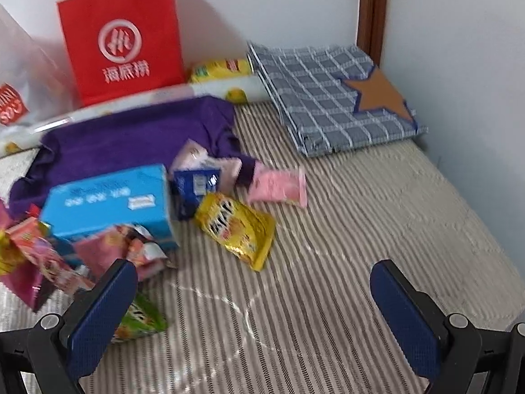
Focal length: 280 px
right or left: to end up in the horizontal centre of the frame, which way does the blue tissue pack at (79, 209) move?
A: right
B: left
A
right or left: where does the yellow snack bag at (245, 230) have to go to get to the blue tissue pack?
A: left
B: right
A
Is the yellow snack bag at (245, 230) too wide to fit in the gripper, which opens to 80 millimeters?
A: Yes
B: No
B
